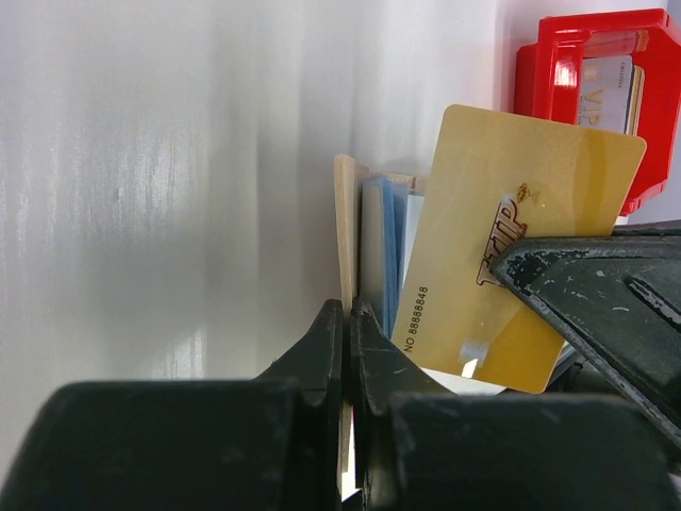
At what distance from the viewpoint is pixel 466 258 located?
128 millimetres

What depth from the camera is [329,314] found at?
124mm

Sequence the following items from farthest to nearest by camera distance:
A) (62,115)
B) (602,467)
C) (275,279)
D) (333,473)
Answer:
(275,279) → (62,115) → (333,473) → (602,467)

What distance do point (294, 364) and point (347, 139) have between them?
118 mm

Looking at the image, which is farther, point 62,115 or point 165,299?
point 165,299

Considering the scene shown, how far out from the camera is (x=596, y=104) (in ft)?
1.045

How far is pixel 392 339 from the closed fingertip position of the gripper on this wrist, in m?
0.019

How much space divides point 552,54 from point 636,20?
50 millimetres

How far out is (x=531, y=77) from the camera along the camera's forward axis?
0.891ft

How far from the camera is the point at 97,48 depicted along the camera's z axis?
0.353 feet

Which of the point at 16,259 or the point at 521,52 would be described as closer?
the point at 16,259

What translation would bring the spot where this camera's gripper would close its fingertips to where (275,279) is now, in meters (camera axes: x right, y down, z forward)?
(-0.029, -0.010, 0.014)

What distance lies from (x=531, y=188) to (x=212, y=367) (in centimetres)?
12.1

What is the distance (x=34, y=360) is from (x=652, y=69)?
1.409ft

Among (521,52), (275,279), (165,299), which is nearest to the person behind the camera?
(165,299)

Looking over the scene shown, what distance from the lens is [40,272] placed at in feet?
0.350

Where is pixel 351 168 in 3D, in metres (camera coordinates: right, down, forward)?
(0.002, -0.029, 0.137)

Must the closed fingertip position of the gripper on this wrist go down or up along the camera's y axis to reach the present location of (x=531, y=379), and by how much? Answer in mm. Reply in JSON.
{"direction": "down", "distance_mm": 21}

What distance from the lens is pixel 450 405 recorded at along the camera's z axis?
32mm

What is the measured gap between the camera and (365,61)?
179mm

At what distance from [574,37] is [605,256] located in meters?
0.196

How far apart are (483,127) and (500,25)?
191mm

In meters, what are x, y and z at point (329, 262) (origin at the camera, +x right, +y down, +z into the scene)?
(-0.007, 0.003, 0.183)

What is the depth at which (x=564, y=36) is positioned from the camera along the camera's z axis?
0.245m

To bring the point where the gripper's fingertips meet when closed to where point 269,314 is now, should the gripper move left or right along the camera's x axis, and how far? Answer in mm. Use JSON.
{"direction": "left", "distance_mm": 31}

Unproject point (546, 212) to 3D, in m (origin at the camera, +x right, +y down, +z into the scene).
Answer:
(0.058, -0.013, 0.120)
